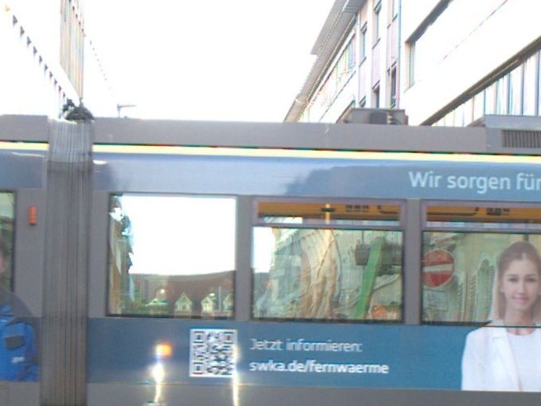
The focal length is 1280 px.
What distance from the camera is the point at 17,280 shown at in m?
13.3

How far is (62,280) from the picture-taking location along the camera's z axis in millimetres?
13308

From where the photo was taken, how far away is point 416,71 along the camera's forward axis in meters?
44.0

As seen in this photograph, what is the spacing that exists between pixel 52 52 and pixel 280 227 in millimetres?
25576

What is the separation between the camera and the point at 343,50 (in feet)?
206

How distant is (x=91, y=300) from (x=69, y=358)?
0.62 metres

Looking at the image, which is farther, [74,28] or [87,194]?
[74,28]

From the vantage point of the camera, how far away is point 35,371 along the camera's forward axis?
43.3 feet

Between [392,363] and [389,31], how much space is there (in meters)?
36.3

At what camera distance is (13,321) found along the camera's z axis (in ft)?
43.3

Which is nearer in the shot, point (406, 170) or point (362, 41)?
point (406, 170)

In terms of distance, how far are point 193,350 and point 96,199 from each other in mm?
1838

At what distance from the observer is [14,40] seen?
29.4m

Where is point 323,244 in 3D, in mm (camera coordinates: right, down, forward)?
(666, 498, 16034)

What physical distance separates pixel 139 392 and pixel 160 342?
555 mm

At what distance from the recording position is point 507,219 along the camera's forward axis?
16.0 meters

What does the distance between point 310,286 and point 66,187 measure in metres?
2.76

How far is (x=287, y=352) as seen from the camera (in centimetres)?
1340

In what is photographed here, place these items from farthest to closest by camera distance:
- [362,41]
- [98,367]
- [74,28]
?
[362,41], [74,28], [98,367]

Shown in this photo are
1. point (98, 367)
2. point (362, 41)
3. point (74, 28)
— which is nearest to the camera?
point (98, 367)

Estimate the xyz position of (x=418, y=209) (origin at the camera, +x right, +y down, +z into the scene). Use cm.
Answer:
(156, 8, 1356)

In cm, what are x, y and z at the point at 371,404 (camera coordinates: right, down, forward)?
(107, 201, 1339)

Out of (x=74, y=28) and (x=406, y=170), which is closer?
(x=406, y=170)
